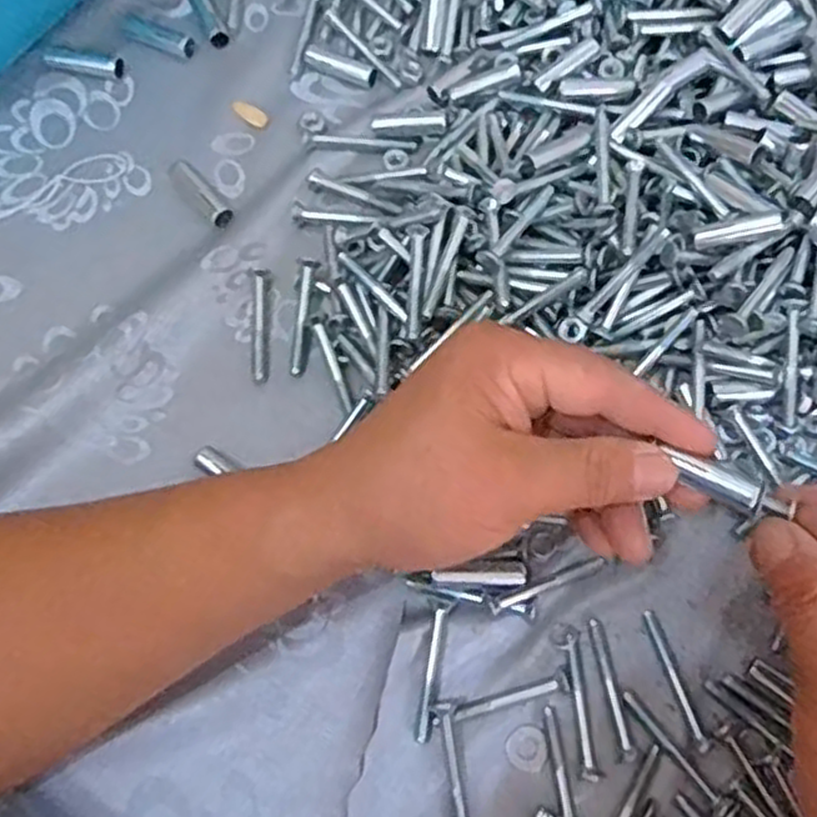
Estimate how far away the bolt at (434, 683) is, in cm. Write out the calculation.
Opposite edges: (443, 605), (420, 743)
True span ≈ 5.6 cm
Apparent span = √((443 - 420)² + (743 - 605)²) = 140 px
Focal length ≈ 830 px
Depth = focal length · true span / apparent span = 830 · 5.6 / 140 = 33.2 cm
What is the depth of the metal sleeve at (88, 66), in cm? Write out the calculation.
Opposite edges: (42, 57), (124, 70)
True span ≈ 4.4 cm
Apparent span = √((124 - 42)² + (70 - 57)²) = 83 px
Depth = focal length · true span / apparent span = 830 · 4.4 / 83 = 44.0 cm
